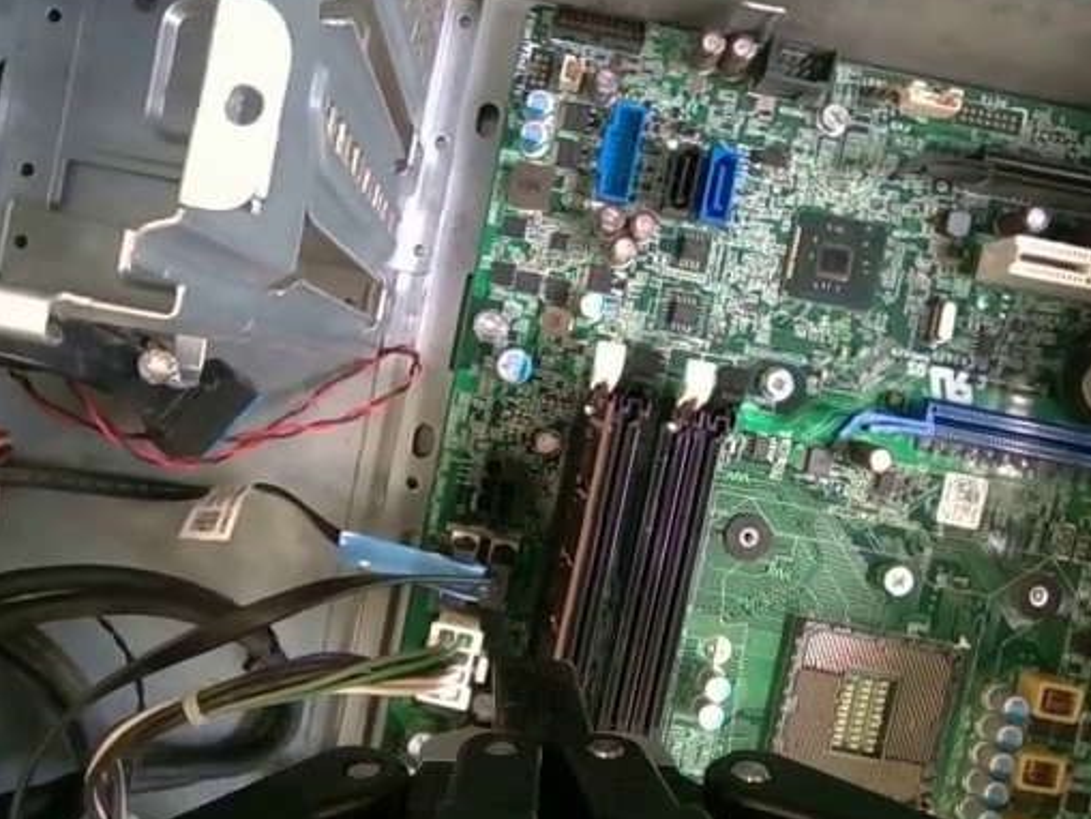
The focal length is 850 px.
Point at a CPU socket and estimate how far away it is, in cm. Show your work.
Location: (854, 702)
Endpoints: (783, 687), (946, 728)
Apparent span = √((946 − 783)² + (728 − 687)²) = 168 px
Actual span ≈ 4.2 cm
Distance = focal length × actual span / apparent span = 850 × 4.2 / 168 = 21.2 cm
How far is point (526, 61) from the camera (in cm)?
20.6
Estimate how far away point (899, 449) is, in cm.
21.0
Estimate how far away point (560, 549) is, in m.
0.20
